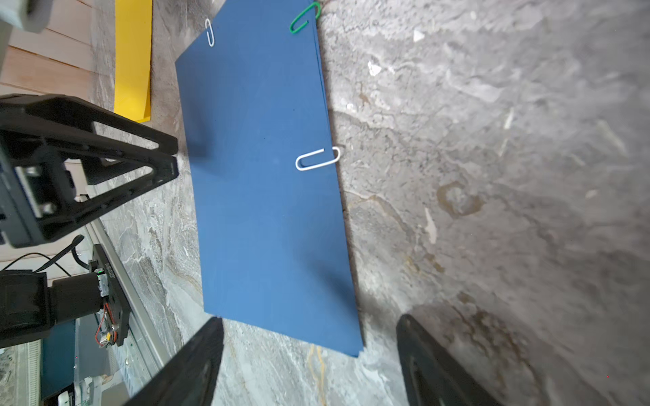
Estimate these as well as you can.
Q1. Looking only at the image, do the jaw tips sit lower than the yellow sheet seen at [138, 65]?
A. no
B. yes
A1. B.

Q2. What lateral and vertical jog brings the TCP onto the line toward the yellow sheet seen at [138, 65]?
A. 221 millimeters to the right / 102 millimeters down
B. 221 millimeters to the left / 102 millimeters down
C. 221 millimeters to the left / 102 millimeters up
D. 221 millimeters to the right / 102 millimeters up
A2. C.

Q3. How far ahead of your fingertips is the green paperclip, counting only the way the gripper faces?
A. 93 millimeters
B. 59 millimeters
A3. A.

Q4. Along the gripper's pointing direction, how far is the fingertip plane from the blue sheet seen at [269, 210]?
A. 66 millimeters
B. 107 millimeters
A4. A.

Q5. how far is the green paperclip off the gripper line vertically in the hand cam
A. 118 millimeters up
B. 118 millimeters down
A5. A.

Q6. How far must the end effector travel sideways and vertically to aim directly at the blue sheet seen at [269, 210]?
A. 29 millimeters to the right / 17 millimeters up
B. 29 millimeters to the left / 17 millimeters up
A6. B.

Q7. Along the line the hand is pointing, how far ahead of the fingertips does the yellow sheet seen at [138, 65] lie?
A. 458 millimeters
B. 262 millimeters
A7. B.

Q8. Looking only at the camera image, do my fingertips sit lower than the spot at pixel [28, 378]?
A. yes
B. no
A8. B.

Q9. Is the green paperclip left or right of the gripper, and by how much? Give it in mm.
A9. 7 millimeters to the left

